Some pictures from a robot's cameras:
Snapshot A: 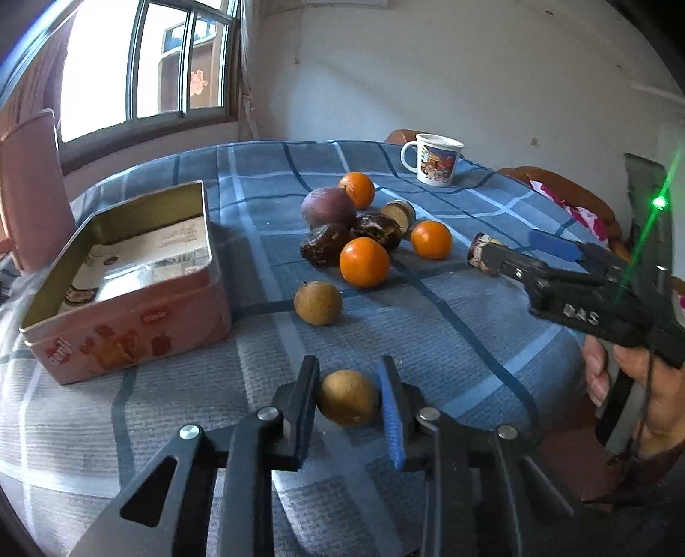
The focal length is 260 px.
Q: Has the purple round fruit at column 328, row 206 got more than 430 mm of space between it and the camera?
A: No
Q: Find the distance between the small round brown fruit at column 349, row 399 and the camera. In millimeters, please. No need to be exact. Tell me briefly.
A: 97 mm.
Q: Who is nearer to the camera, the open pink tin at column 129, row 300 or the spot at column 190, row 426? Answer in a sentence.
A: The spot at column 190, row 426 is nearer the lens.
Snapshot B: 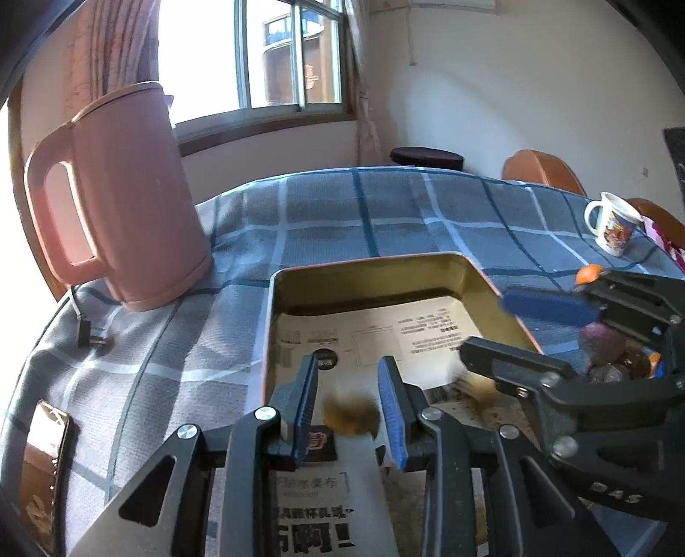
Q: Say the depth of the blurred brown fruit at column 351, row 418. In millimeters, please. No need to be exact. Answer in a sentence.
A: I'd estimate 141 mm.
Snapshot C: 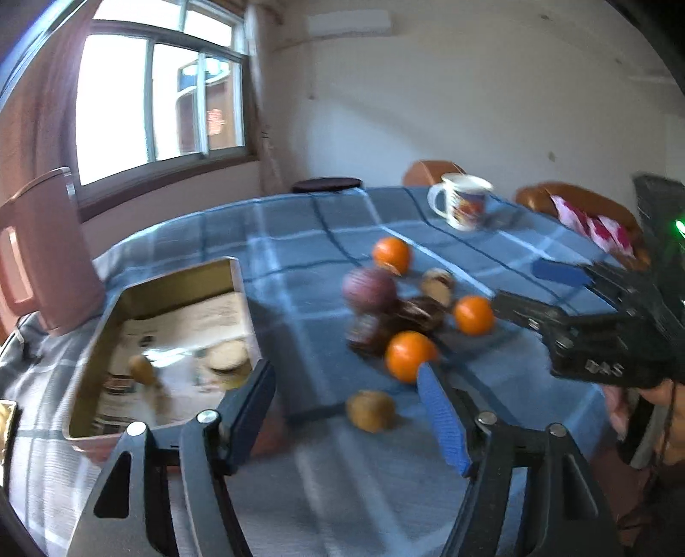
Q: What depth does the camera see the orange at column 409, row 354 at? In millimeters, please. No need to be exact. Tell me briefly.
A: 165 mm or so.
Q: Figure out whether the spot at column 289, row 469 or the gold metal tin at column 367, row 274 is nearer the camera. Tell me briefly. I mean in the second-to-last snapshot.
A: Closer: the spot at column 289, row 469
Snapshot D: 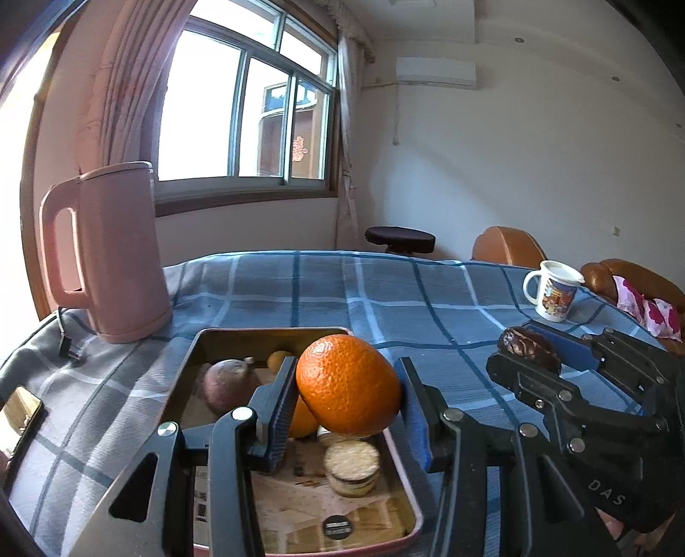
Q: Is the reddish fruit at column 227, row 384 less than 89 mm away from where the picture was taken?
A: No
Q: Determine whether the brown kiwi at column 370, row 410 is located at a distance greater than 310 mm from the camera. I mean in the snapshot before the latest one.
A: No
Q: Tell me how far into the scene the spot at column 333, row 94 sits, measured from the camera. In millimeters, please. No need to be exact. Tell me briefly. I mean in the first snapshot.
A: Looks like 1967 mm.
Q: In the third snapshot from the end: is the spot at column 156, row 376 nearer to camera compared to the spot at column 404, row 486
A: No
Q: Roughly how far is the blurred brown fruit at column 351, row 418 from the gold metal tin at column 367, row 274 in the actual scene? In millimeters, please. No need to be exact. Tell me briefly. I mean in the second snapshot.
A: Around 105 mm, point to point.
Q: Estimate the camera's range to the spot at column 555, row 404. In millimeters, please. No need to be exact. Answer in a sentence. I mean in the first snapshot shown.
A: The depth is 113 mm.
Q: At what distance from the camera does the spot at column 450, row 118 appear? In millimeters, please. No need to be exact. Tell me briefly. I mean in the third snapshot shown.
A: About 1938 mm from the camera.
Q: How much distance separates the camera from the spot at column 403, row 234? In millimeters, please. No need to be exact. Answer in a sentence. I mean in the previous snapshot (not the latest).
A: The depth is 432 mm.
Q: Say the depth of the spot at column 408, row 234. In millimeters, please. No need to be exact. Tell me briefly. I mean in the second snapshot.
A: Roughly 305 mm.
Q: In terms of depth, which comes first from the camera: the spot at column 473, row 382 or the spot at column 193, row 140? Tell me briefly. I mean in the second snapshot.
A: Going with the spot at column 473, row 382.
